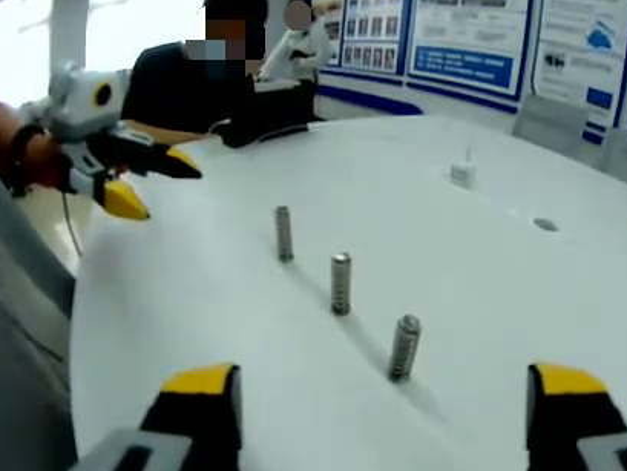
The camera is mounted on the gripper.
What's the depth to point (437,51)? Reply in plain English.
It's 227.5 centimetres away.
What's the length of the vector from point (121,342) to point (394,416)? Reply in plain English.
Around 22.6 centimetres, point to point.
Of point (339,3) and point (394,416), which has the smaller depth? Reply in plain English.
Point (394,416) is the nearer one.
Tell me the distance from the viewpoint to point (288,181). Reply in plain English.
Somewhere near 51.9 centimetres.
